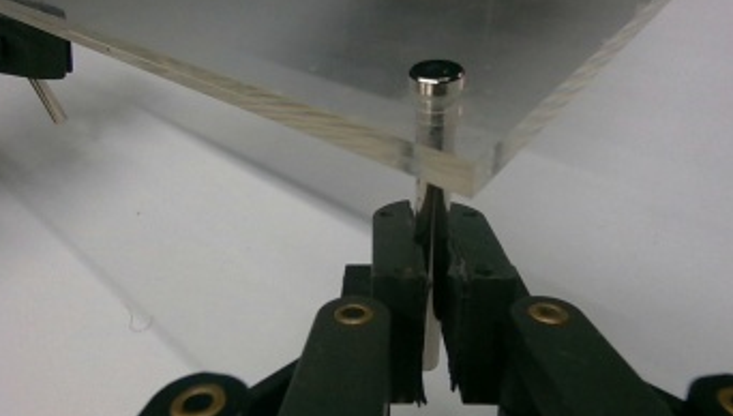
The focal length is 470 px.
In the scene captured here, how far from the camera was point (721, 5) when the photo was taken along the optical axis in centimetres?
19.5

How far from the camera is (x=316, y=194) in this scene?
0.181m

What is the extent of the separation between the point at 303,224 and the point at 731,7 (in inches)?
7.97

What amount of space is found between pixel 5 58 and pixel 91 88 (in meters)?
0.086

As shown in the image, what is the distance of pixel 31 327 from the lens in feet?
0.567

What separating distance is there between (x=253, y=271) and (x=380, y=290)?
0.325 ft

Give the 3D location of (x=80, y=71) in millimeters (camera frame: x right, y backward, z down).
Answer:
(-178, -296, -85)

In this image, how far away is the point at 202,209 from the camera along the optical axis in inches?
7.51

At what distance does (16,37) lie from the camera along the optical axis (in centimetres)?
19.2

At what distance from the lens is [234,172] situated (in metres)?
0.200

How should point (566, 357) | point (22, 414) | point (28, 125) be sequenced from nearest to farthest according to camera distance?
point (566, 357)
point (22, 414)
point (28, 125)

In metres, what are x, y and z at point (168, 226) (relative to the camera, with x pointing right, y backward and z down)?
(-0.079, -0.189, 0.007)

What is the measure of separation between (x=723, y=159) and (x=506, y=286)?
125 mm

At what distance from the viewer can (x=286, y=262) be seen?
16.4 cm

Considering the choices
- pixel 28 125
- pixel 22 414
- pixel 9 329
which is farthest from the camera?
pixel 28 125

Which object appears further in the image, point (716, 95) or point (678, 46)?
point (678, 46)

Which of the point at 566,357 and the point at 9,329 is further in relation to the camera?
the point at 9,329

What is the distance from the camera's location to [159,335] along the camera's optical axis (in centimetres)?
15.7

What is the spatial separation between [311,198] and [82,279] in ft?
0.306

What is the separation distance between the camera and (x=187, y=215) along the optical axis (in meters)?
0.191

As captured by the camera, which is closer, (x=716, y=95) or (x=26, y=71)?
(x=716, y=95)

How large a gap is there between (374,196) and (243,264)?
5.3 centimetres

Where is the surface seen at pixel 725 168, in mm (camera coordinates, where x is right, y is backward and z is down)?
(116, -145, -13)
